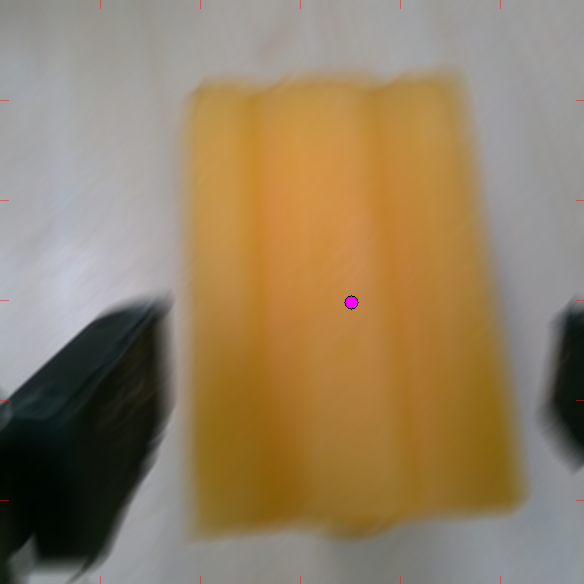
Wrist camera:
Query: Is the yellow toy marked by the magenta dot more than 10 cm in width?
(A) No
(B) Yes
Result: (A)
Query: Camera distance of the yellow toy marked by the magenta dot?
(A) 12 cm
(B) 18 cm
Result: (A)
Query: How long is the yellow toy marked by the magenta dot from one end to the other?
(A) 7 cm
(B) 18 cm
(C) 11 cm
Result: (C)
